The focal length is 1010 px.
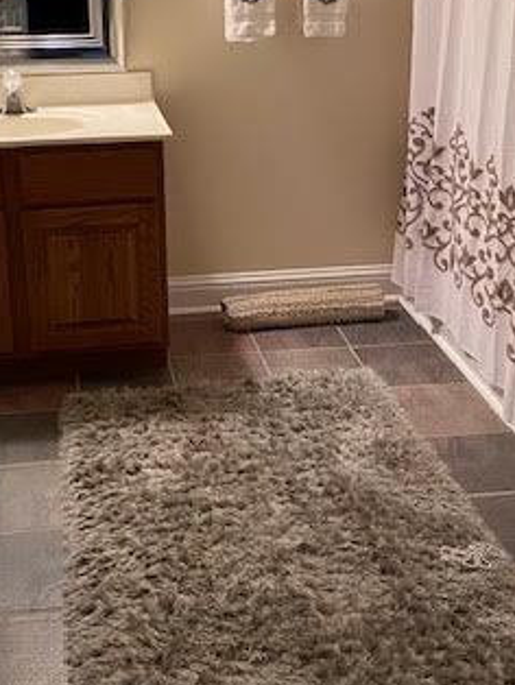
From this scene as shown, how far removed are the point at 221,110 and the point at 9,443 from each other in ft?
4.50

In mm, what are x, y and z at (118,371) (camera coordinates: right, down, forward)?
(-453, 95, 3292)

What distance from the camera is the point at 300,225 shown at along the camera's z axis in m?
3.70

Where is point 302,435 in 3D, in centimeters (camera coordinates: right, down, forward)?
(12, 25, 290)

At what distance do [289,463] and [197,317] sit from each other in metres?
1.08

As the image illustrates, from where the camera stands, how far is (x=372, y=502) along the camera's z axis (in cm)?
259

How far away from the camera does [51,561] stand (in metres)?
2.39

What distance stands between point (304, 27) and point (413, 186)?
650 millimetres

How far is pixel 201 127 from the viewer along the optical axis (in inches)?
136

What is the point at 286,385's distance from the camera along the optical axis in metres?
3.19

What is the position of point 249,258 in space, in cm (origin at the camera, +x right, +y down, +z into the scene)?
(-3, -31, 372)

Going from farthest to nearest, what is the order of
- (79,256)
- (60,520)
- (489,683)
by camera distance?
(79,256)
(60,520)
(489,683)

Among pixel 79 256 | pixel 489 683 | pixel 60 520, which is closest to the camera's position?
pixel 489 683

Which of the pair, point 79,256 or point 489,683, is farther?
point 79,256

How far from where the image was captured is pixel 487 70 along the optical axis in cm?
277

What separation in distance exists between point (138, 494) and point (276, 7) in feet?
5.63

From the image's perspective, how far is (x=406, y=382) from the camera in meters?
3.26

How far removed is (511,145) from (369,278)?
4.05 feet

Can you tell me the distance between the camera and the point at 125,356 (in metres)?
3.29

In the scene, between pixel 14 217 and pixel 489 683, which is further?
pixel 14 217

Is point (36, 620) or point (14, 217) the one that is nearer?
point (36, 620)

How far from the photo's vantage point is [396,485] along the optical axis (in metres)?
2.68

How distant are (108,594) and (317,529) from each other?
0.53 meters
